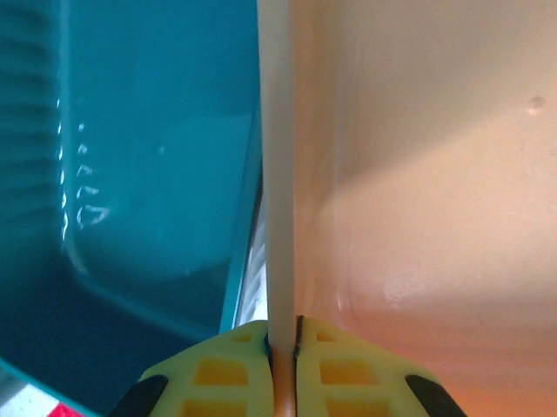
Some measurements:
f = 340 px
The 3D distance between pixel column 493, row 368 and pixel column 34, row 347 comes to 24.2 cm.
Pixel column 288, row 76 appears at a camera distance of 6.1 cm.
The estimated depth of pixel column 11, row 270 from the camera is 20.2 cm.
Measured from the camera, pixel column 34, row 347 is 19.6 cm away.
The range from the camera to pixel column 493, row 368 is 14.9 cm.
